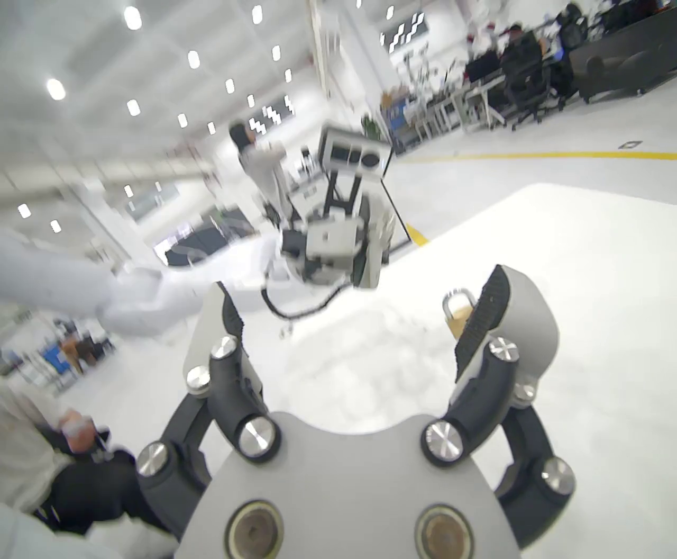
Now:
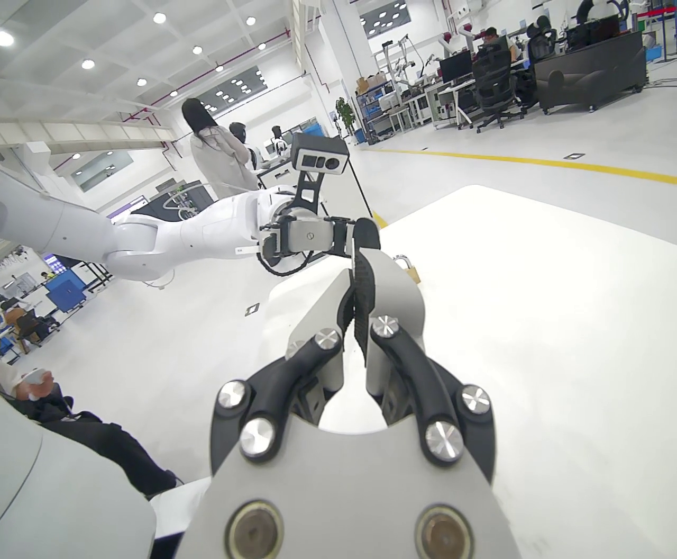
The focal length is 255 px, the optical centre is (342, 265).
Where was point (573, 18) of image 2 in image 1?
[605, 1]
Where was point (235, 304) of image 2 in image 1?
[270, 326]
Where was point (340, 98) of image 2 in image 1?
[365, 115]
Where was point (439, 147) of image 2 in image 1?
[472, 150]
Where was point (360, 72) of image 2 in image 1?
[383, 87]
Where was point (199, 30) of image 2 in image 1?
[229, 66]
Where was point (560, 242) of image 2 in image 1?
out of view
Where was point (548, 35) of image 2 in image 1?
[579, 22]
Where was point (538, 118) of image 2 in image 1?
[579, 108]
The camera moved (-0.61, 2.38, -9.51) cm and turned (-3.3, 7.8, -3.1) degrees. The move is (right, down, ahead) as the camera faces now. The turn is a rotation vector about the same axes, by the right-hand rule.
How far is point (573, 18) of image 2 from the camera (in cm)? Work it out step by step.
In image 1: (605, 1)
Lens distortion: too large to triangulate
Depth by eye ≈ 254.4 cm
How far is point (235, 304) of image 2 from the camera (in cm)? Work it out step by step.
In image 1: (270, 326)
Lens distortion: small
Without the rotation = (270, 326) rotated by (3.3, -7.8, 3.1) degrees = (229, 308)
Disparity in x = 229 − 235 = -6 px, too small to triangulate
Depth by eye ≈ 254.1 cm
